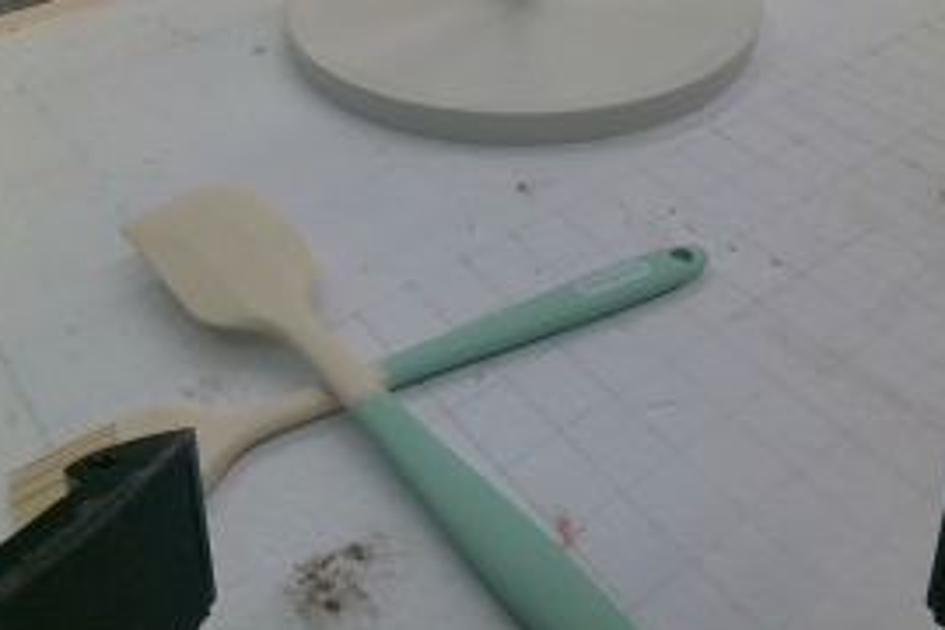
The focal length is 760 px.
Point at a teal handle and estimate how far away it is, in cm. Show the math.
Position in the image: (558, 603)
Edges: (492, 589), (549, 532)
Span in pixels = sqrt((549 - 492)^2 + (589 - 532)^2) = 81 px
True span ≈ 1.8 cm
Distance from the camera = focal length * true span / span in pixels = 760 * 1.8 / 81 = 16.9 cm
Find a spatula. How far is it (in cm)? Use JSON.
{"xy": [229, 253], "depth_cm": 22.1}
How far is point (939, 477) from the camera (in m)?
0.188
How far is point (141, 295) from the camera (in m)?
0.234
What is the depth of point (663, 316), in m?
0.224
